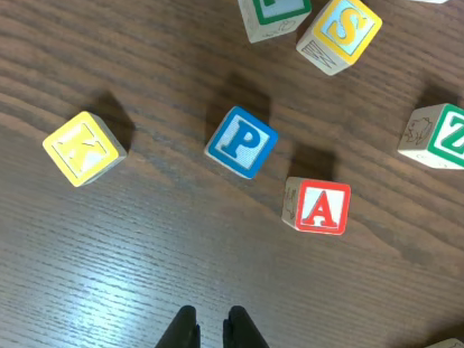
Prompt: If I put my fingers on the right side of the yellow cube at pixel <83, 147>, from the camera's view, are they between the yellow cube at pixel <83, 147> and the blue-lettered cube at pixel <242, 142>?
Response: Yes

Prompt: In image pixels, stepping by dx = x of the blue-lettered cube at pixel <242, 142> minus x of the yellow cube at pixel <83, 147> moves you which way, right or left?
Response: Right

